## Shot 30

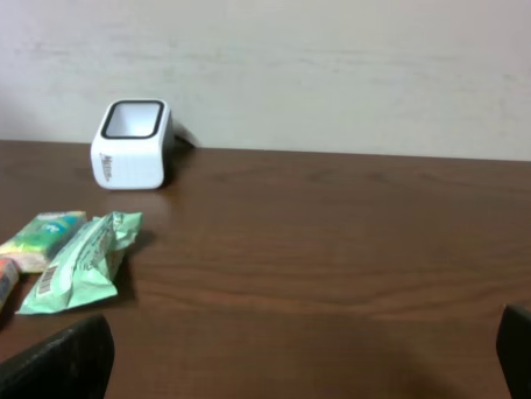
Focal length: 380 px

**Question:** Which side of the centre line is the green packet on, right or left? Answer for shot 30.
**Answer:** left

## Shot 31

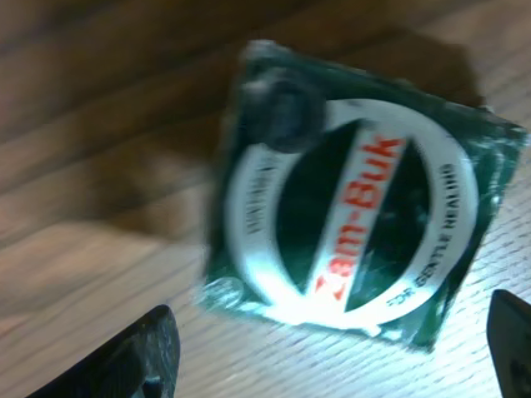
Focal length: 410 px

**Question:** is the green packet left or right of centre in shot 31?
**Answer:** right

